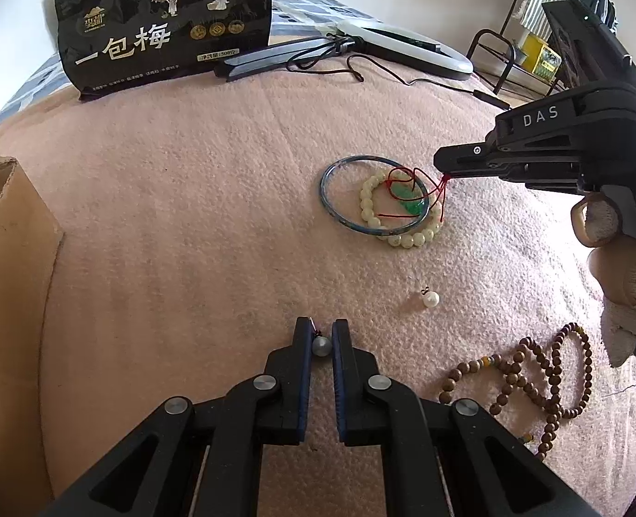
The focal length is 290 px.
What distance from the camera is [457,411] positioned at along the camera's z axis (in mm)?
64

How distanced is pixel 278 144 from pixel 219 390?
16.1 cm

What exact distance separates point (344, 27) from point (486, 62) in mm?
2004

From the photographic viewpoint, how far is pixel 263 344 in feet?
0.40

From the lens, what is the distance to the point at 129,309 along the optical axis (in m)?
0.12

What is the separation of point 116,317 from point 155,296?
0.02 metres

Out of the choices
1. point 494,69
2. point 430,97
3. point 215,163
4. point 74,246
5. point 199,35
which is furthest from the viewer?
point 494,69

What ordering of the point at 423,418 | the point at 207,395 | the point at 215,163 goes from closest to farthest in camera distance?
the point at 423,418
the point at 207,395
the point at 215,163

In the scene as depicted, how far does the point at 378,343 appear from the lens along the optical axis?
12.8 centimetres

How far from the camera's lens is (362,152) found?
7.88 inches

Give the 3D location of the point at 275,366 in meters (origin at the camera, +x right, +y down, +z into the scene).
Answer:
(-0.015, 0.037, 0.091)

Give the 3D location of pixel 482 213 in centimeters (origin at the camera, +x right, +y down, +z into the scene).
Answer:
(12.3, -3.4, 18.7)

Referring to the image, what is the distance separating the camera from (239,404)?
6.8 cm

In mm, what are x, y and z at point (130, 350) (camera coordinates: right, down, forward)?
(-87, 43, 107)

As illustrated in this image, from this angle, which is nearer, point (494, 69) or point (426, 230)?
point (426, 230)

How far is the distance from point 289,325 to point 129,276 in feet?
0.29

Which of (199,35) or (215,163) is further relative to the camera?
(199,35)

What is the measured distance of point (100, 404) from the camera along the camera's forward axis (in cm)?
9.0

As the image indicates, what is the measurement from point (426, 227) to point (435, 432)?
0.13 metres

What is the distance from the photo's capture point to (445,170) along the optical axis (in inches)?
6.92

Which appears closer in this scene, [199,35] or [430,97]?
[199,35]

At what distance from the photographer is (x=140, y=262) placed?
13.0 centimetres

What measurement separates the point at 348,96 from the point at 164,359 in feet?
0.87
